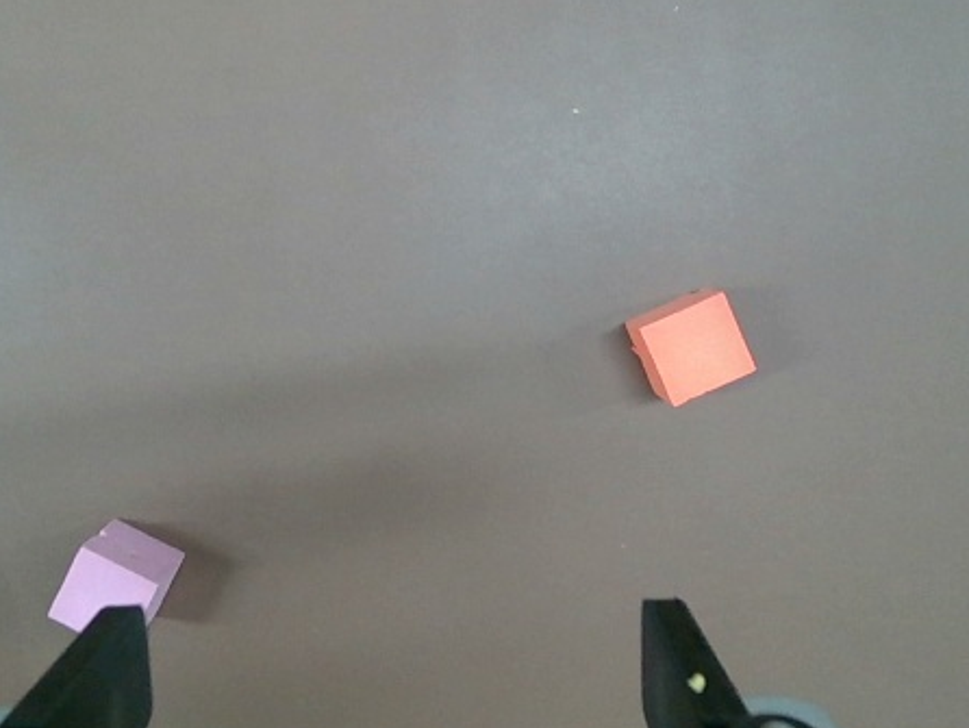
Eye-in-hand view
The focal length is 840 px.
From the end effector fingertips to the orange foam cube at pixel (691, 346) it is 437 mm.
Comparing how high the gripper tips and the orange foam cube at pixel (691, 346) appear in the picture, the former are lower.
